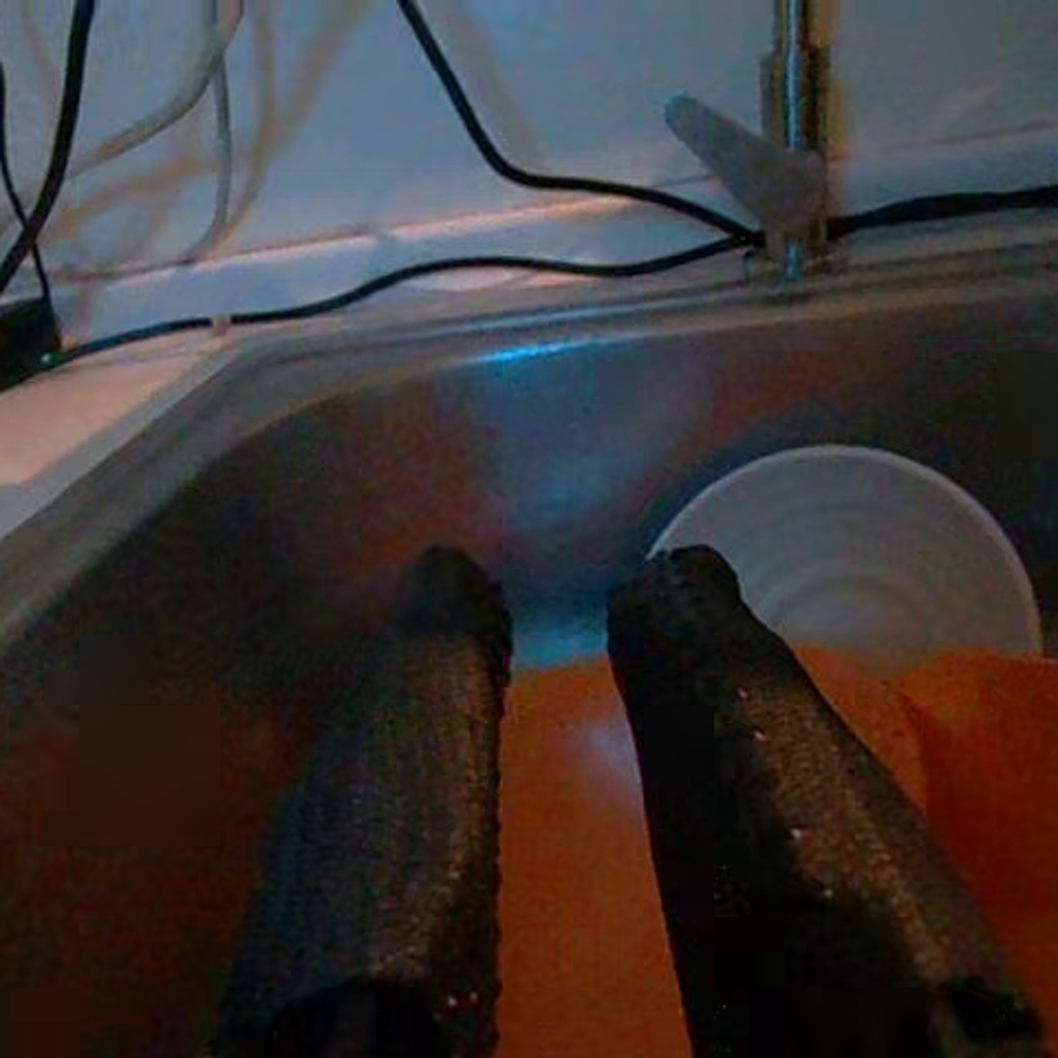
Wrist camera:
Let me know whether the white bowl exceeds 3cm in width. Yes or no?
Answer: Yes
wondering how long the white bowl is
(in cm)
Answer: 13.8cm
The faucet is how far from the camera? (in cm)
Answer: 35.8cm
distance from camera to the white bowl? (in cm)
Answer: 36.2cm
